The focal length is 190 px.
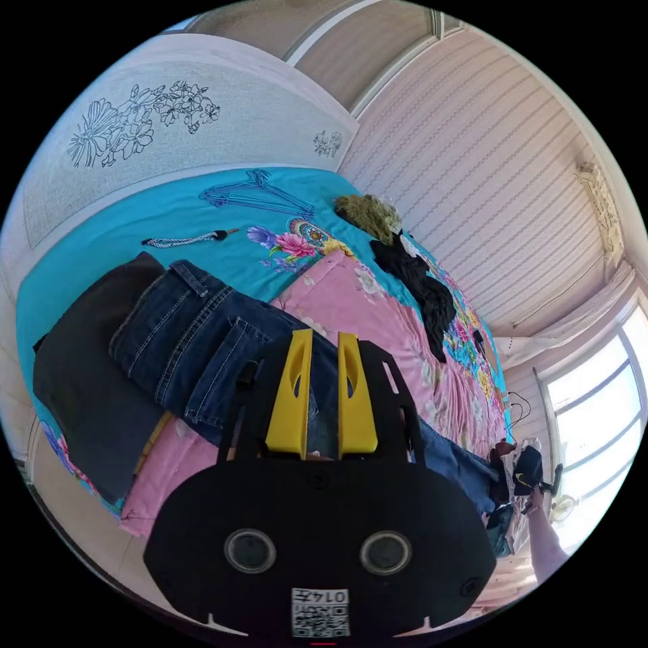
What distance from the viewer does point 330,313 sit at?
0.563 m

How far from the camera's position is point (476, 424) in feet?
2.490

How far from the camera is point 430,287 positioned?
42.94 inches

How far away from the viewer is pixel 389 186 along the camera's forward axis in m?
1.590

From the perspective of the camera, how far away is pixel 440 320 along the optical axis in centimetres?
97.9

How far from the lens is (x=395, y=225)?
1191mm

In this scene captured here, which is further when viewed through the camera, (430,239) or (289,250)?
(430,239)

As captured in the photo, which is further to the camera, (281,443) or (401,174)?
(401,174)

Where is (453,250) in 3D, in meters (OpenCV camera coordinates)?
(1.397, -0.886, 1.733)

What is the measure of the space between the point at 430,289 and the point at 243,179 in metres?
1.193

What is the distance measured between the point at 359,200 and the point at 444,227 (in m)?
1.184

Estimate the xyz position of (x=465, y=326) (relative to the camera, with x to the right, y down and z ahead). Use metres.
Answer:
(1.155, -0.036, 1.349)

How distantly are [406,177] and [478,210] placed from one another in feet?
2.691

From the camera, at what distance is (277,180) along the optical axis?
32.30 inches

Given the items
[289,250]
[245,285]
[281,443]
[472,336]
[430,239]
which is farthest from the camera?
[430,239]

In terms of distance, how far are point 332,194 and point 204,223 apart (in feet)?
3.299

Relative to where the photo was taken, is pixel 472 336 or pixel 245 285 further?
pixel 472 336

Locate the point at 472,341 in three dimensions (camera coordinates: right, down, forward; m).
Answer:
(1.176, 0.091, 1.283)

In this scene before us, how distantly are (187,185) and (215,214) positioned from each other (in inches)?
8.06

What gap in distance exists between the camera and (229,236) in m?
0.507

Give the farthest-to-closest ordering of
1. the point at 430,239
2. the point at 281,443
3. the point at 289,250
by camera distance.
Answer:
the point at 430,239 → the point at 289,250 → the point at 281,443

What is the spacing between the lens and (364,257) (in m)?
0.889

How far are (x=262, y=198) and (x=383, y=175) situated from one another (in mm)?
1580
